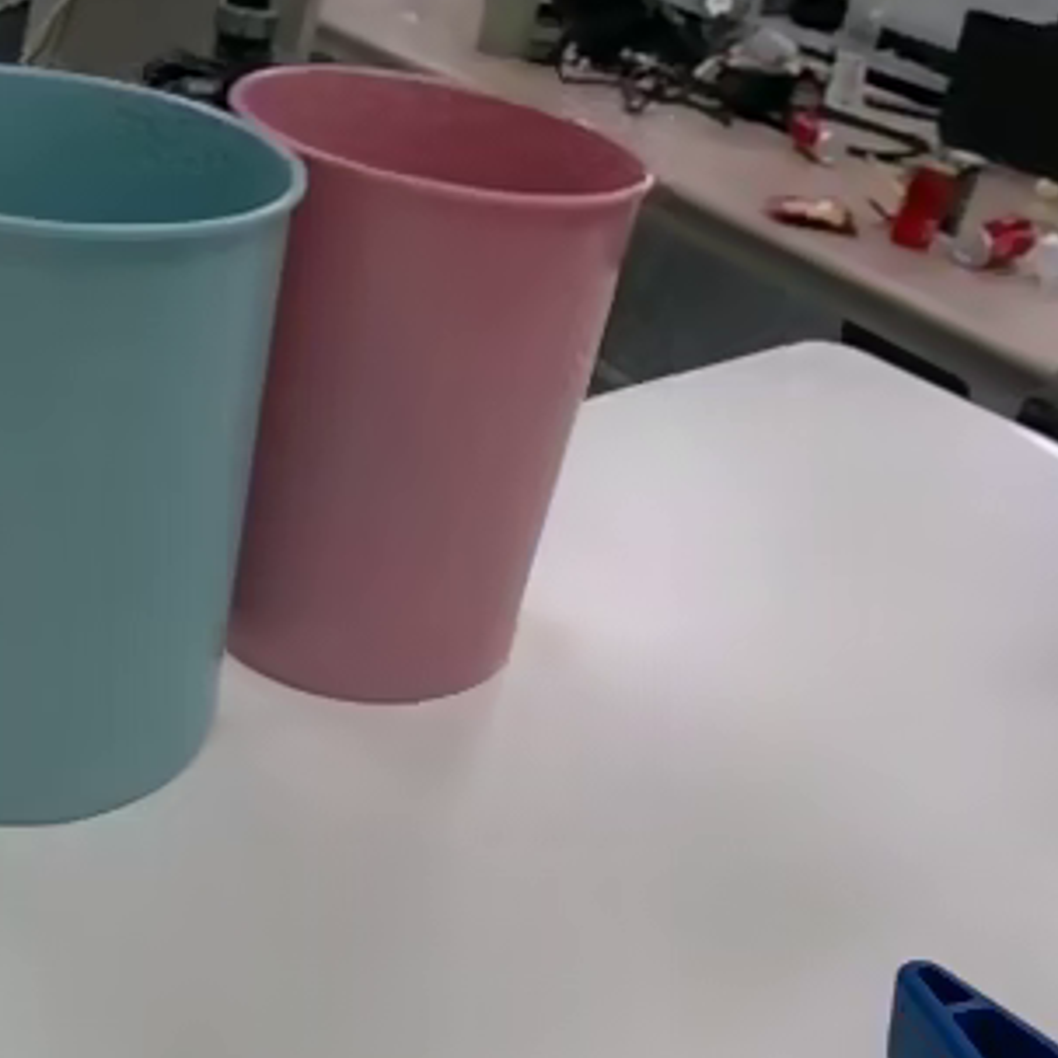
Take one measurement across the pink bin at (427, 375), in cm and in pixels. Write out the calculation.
True size ≈ 26.4 cm
Edges: (287, 682), (456, 87)
Size in the image = √((456 - 287)² + (682 - 87)²) = 619 px
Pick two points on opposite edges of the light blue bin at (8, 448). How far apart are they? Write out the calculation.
True size ≈ 26.7 cm
Edges: (23, 68), (104, 814)
Size in the image = √((104 - 23)² + (814 - 68)²) = 750 px
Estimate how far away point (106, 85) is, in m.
0.49
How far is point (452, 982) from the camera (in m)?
0.46
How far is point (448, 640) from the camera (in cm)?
57.6
